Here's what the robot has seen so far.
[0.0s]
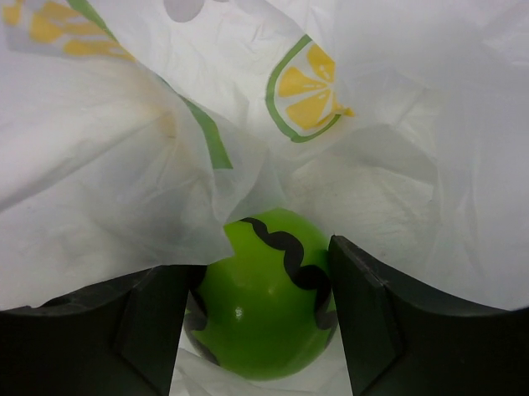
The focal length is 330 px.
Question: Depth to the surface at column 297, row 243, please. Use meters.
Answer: 0.135 m from the camera.

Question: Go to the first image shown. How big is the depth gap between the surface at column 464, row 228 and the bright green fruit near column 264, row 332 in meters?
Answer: Close to 0.043 m.

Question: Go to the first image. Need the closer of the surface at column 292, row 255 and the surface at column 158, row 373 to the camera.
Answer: The surface at column 158, row 373 sits closer.

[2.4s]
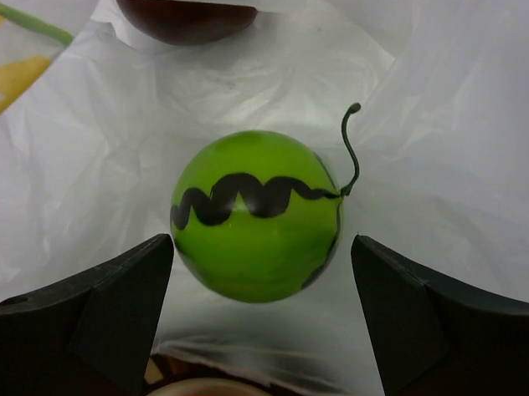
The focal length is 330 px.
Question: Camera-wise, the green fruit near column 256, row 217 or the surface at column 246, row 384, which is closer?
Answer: the green fruit near column 256, row 217

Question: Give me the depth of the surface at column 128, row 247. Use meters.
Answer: Somewhere near 0.218 m.

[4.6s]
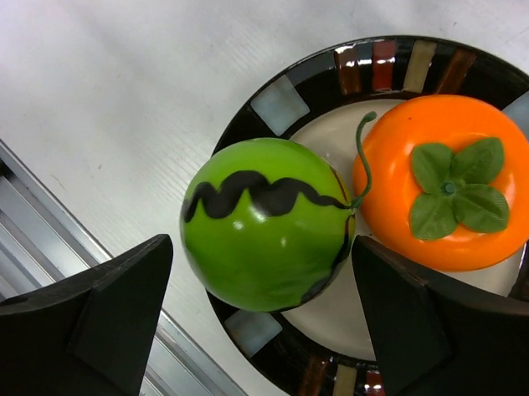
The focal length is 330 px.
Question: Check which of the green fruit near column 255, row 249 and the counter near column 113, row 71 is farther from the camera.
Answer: The more distant is the counter.

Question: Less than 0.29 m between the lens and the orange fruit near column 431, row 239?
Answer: Yep

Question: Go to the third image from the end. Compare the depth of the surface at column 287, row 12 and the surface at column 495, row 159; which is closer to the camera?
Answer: The surface at column 495, row 159 is closest.

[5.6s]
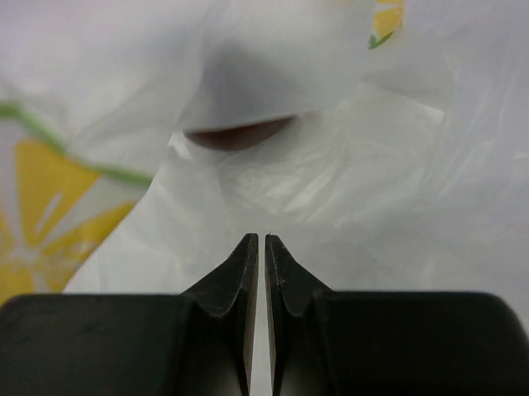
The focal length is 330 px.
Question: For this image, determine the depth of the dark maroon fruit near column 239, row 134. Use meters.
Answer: That's 0.236 m.

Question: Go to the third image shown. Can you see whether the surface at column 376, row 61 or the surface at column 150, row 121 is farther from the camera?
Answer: Farther: the surface at column 150, row 121

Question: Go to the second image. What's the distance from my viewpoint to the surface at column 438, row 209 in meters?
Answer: Looks like 0.192 m.

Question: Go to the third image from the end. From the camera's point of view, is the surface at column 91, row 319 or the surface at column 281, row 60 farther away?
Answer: I'd go with the surface at column 281, row 60.

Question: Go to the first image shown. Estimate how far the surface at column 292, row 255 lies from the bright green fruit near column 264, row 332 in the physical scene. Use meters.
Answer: It's about 0.031 m.

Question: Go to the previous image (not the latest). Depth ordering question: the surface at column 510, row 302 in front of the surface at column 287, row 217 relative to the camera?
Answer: Yep

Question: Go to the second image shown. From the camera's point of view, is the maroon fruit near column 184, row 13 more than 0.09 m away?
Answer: Yep

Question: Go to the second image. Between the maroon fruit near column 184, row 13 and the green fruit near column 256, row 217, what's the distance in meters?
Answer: Looks like 0.125 m.

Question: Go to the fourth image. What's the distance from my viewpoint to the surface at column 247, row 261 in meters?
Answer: That's 0.109 m.

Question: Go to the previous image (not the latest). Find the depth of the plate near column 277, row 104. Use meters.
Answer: Looks like 0.193 m.

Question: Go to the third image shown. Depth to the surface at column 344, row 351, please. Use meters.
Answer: 0.201 m from the camera.

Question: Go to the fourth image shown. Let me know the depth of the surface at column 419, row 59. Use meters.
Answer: The camera is 0.222 m from the surface at column 419, row 59.

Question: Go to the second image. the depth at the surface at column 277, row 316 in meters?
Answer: Roughly 0.194 m.

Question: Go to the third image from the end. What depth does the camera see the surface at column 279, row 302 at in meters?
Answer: The depth is 0.196 m.

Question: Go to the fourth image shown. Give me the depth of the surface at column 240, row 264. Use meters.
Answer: Around 0.105 m.

